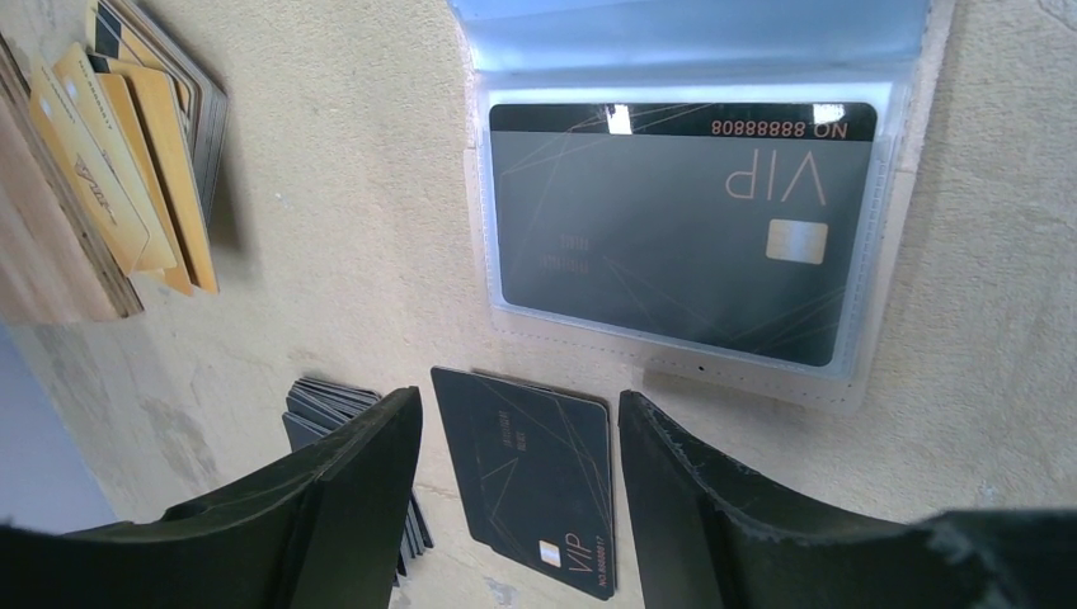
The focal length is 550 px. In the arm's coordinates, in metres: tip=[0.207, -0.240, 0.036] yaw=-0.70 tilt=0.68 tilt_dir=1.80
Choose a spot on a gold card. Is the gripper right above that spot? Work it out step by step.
Gold card: pixel (73, 69)
Where the gripper would land: (566, 357)
Error right in the picture ≈ -0.200 m
Error up in the picture ≈ 0.076 m
Picture right, in the arm's axes = (cos(yaw), sin(yaw)) = (cos(-0.70), sin(-0.70)) = (0.765, -0.644)
Picture up, in the arm's axes = (-sin(yaw), cos(yaw)) = (0.644, 0.765)
Move = error right × picture right + error up × picture up = -0.200 × (0.765, -0.644) + 0.076 × (0.644, 0.765) = (-0.104, 0.187) m
Goal = tip + move = (0.207, -0.240) + (-0.104, 0.187) = (0.103, -0.053) m
Distance to move = √((-0.104)² + 0.187²) = 0.214 m
Lined up (within 0.02 m)? 0.214 ≥ 0.02, so no
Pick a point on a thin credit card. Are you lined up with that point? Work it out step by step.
Thin credit card: pixel (678, 206)
Where the gripper would land: (566, 357)
Error right in the picture ≈ 0.032 m
Error up in the picture ≈ 0.055 m
Picture right, in the arm's axes = (cos(yaw), sin(yaw)) = (cos(-0.70), sin(-0.70)) = (0.765, -0.644)
Picture up, in the arm's axes = (-sin(yaw), cos(yaw)) = (0.644, 0.765)
Move = error right × picture right + error up × picture up = 0.032 × (0.765, -0.644) + 0.055 × (0.644, 0.765) = (0.060, 0.021) m
Goal = tip + move = (0.207, -0.240) + (0.060, 0.021) = (0.267, -0.219) m
Distance to move = √(0.060² + 0.021²) = 0.064 m
Lined up (within 0.02 m)? 0.064 ≥ 0.02, so no
